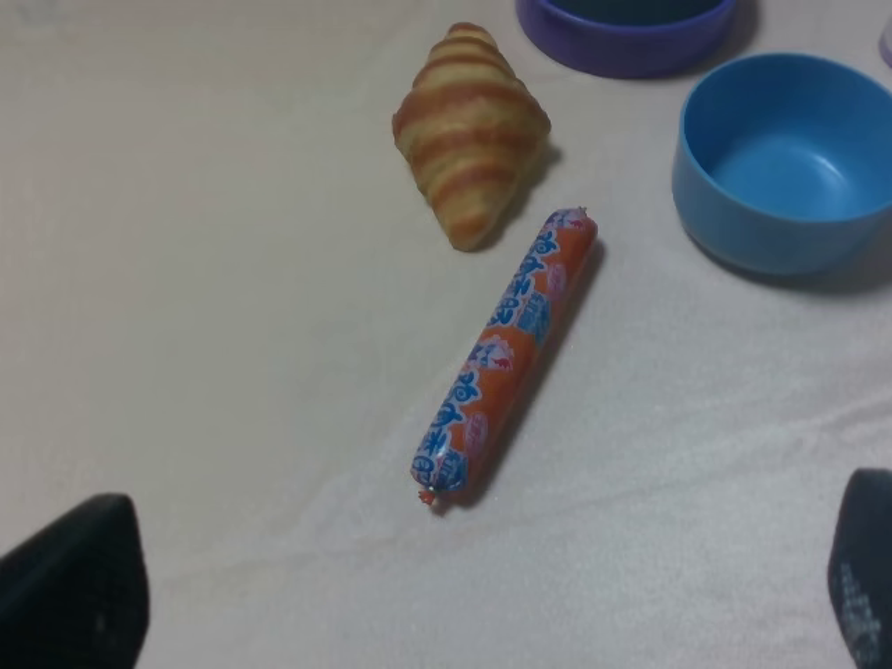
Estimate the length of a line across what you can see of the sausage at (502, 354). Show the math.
Physical size ≈ 2.8 cm
Edge pixels: (477, 341), (531, 370)
Size in pixels = √((531 - 477)² + (370 - 341)²) = 61 px
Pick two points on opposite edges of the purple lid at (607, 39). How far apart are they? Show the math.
Physical size ≈ 11.6 cm
Edge pixels: (531, 39), (724, 39)
Size in pixels = 724 - 531 = 193 px
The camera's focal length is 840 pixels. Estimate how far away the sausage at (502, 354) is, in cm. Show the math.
Distance = focal length · physical size / size in pixels = 840 · 2.8 / 61 = 38.6 cm
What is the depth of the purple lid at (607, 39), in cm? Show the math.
Distance = focal length · physical size / size in pixels = 840 · 11.6 / 193 = 50.5 cm
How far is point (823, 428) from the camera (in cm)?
39.1
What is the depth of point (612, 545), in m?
0.364
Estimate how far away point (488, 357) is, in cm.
38.2
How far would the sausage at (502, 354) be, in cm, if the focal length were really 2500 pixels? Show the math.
Distance = focal length · physical size / size in pixels = 2500 · 2.8 / 61 = 114.8 cm
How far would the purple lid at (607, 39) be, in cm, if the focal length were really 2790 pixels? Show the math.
Distance = focal length · physical size / size in pixels = 2790 · 11.6 / 193 = 167.7 cm
